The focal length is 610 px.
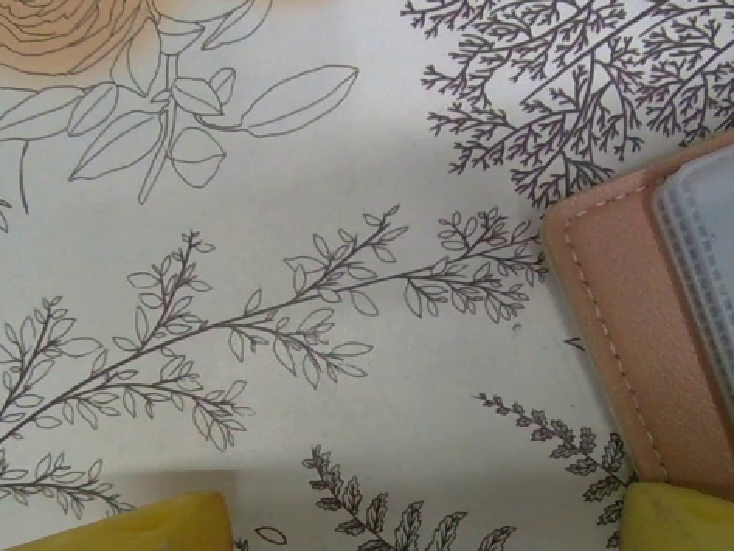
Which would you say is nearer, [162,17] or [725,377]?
[725,377]

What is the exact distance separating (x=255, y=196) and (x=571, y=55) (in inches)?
2.16

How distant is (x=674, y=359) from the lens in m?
0.08

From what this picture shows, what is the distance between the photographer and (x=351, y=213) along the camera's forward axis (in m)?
0.10

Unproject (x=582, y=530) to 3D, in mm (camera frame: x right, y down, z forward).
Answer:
(34, 40, 91)

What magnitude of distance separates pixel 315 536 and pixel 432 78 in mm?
76

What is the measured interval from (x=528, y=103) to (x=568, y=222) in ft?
0.07

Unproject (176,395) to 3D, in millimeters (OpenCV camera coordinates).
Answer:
(-31, 20, 101)

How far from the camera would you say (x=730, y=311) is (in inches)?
3.10

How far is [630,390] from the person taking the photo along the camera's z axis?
0.09 m

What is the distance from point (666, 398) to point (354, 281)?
0.05m

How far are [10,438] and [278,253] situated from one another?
5.6cm

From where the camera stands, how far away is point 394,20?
0.10 m

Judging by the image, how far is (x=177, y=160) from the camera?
102mm

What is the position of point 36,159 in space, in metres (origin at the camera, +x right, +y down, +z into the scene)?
(-0.055, -0.019, 0.106)

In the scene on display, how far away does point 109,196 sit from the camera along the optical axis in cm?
10.4

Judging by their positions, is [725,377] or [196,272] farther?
[196,272]

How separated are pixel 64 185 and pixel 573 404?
90mm

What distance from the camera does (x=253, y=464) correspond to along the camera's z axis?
9.9 centimetres

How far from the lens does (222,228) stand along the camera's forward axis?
101mm
